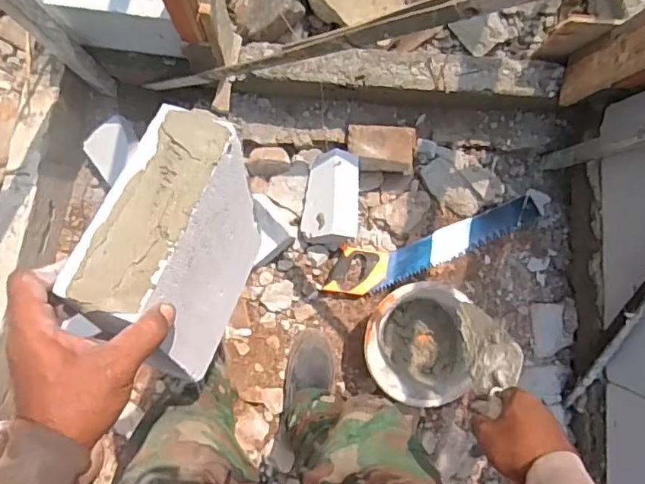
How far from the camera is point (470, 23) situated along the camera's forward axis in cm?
133.1

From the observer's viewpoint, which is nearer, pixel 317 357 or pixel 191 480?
pixel 191 480

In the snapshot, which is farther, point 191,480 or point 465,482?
point 465,482

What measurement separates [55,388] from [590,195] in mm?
1198

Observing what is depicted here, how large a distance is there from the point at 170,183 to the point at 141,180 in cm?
2.5

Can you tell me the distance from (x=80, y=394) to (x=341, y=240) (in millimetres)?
970

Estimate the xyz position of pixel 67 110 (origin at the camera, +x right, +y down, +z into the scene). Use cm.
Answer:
(-56.8, -29.2, 119.3)

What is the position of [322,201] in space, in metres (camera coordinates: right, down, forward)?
(0.001, -0.094, 1.242)

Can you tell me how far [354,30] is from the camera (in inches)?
26.97

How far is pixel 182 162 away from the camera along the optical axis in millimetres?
464

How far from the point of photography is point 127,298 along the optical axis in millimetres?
414

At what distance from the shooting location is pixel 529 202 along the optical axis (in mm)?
1372

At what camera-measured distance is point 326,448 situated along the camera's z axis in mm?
742

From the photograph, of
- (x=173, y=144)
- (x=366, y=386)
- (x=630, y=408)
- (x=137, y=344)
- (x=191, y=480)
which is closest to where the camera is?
(x=137, y=344)

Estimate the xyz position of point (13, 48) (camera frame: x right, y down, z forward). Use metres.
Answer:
(-0.827, -0.517, 1.432)

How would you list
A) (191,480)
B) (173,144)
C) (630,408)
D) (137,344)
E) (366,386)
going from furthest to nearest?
1. (366,386)
2. (630,408)
3. (191,480)
4. (173,144)
5. (137,344)

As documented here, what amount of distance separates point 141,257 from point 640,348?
1.018 metres

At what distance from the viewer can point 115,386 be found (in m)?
0.388

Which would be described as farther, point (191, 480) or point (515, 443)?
point (191, 480)

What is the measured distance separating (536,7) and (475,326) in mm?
970

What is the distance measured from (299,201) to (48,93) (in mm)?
594

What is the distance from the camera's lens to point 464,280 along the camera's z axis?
4.350ft

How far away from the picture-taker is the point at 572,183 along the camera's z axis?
4.309 feet
